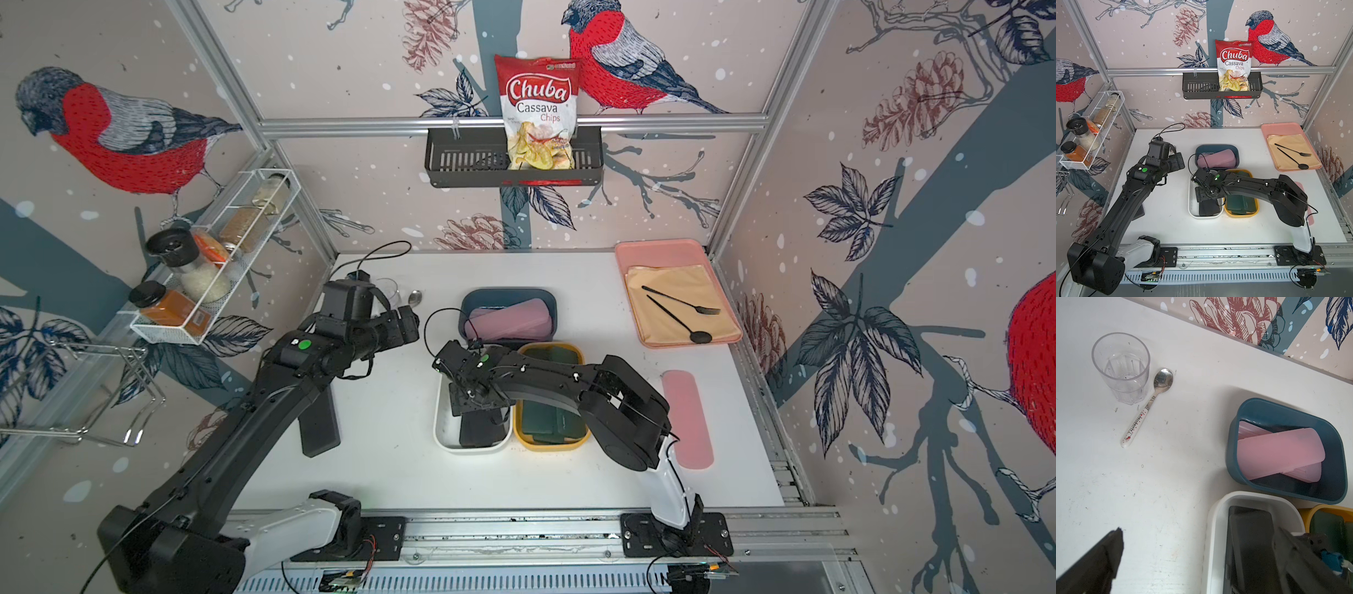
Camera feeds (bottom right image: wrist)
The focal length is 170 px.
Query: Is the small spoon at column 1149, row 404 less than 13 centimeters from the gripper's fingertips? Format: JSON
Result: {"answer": false}
